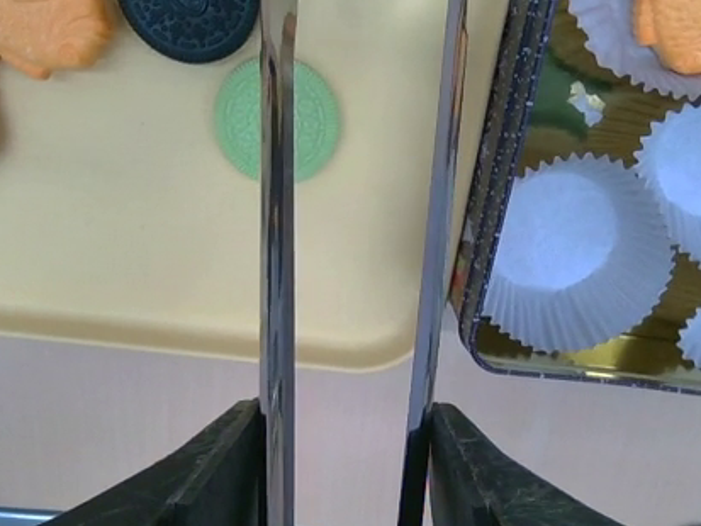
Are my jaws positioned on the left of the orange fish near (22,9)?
no
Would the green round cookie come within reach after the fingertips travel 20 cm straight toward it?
yes
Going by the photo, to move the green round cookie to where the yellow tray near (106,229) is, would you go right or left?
left
